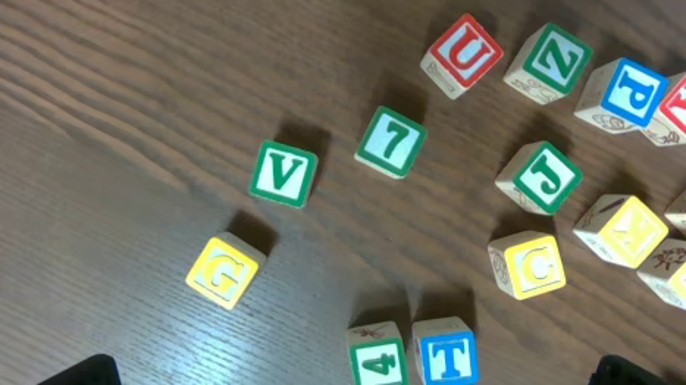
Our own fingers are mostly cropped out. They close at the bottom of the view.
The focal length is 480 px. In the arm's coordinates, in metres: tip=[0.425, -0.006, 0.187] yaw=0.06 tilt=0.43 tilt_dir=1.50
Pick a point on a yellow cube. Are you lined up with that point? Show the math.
Yellow cube: pixel (228, 263)
Where the gripper would land: (331, 260)
Offset right in the picture ≈ -0.056 m
Offset up in the picture ≈ 0.002 m
Picture right, in the arm's axes = (cos(yaw), sin(yaw)) = (cos(0.06), sin(0.06)) = (0.998, 0.060)
Picture up, in the arm's axes = (-sin(yaw), cos(yaw)) = (-0.060, 0.998)
Move = offset right * picture right + offset up * picture up = -0.056 * (0.998, 0.060) + 0.002 * (-0.060, 0.998) = (-0.056, -0.001) m
Target = tip + move = (0.425, -0.006) + (-0.056, -0.001) = (0.369, -0.007) m
Distance to move = sqrt((-0.056)^2 + (-0.001)^2) = 0.056 m
Lined up (within 0.02 m)? 0.056 >= 0.02, so no
